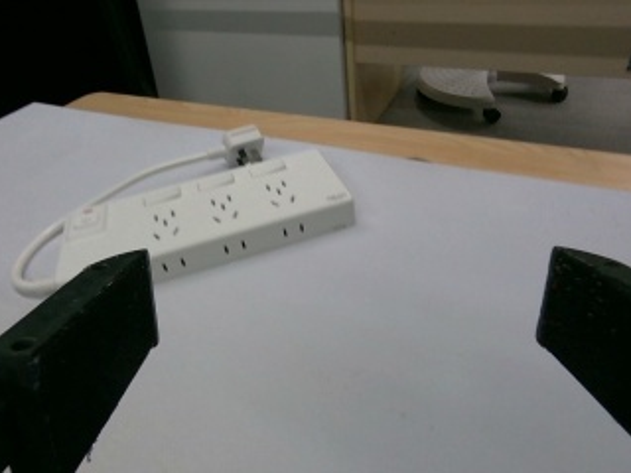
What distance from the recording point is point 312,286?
0.286 meters

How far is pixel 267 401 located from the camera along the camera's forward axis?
225 mm

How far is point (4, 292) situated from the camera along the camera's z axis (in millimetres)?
309

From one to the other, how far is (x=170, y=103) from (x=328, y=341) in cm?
49.0

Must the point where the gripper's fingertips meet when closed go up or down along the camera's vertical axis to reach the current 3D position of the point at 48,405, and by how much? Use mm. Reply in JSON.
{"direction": "down", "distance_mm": 18}

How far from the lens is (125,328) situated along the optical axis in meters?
0.080

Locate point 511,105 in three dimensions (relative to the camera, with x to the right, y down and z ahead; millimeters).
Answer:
(828, -554, 1815)

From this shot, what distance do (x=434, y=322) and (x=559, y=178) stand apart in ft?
0.726

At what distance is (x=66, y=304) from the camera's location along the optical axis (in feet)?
0.228

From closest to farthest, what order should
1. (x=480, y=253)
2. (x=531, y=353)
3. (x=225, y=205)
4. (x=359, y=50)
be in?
(x=531, y=353), (x=480, y=253), (x=225, y=205), (x=359, y=50)

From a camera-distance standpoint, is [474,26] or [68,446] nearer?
[68,446]

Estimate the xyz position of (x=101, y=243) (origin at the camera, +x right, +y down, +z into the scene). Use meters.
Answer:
(-0.153, 0.005, 0.303)

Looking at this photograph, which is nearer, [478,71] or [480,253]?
[480,253]

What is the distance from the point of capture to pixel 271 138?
17.73 inches

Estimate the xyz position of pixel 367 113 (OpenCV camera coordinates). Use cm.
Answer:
(20.6, -48.8, 169.9)

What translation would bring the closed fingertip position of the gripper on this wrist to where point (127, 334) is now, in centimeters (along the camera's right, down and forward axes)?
(-4.3, 1.2, -3.2)

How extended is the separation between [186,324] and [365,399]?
12.2cm

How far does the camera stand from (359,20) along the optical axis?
1.389 meters

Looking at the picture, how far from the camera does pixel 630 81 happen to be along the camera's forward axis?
187.9 centimetres

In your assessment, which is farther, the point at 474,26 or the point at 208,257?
the point at 474,26

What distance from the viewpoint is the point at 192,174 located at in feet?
1.350

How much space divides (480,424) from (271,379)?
0.355 feet

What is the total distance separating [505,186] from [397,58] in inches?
47.55

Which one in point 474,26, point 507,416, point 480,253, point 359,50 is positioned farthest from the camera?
point 359,50

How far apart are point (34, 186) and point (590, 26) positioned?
1378 mm

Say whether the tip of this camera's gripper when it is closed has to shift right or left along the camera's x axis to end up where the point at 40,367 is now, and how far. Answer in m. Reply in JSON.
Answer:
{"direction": "left", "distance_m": 0.045}

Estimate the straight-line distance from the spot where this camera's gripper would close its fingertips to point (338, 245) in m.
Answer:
0.202
